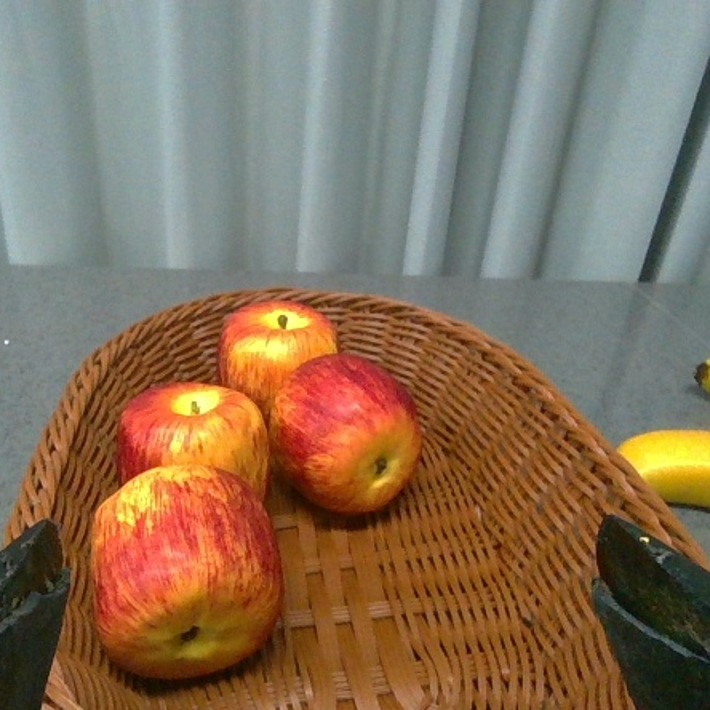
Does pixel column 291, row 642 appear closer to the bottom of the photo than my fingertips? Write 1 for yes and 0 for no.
1.
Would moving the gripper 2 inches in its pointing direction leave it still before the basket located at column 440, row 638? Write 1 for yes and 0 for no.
1
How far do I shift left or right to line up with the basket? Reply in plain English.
With respect to the gripper tips, the lateral displacement of the basket is 2.5 inches to the right.
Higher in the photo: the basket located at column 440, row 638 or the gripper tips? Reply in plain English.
In the photo, the gripper tips appear higher than the basket located at column 440, row 638.
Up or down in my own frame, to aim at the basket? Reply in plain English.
In image space, the end effector points at the basket after moving down.
